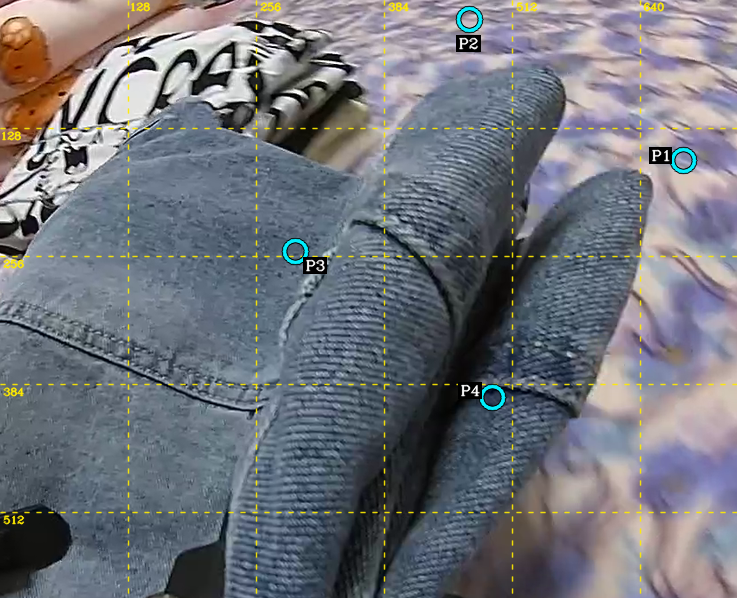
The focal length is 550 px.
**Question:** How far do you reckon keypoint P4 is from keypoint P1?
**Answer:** Best guess: 13.6 inches.

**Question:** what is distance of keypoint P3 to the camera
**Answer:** I'd say 7.9 inches.

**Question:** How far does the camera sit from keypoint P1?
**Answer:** It's 13.3 inches away.

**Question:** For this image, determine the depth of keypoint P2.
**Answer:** Keypoint P2 sits about 26.7 inches away.

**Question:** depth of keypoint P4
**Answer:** 3.6 inches, roughly.

